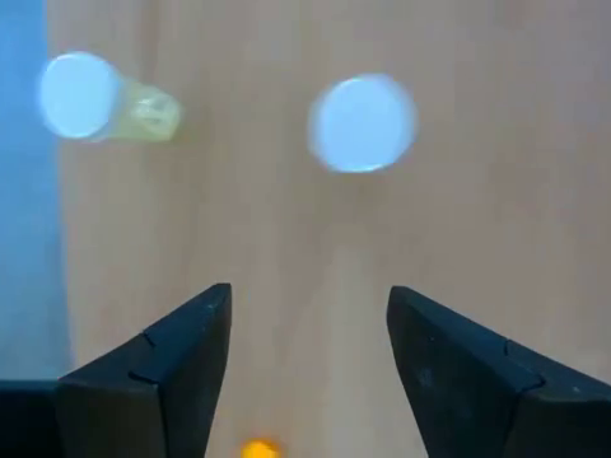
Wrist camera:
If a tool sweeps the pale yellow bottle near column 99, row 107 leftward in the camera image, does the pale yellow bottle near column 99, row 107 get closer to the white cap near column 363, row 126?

no

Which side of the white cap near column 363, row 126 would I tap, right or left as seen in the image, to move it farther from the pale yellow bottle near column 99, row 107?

left

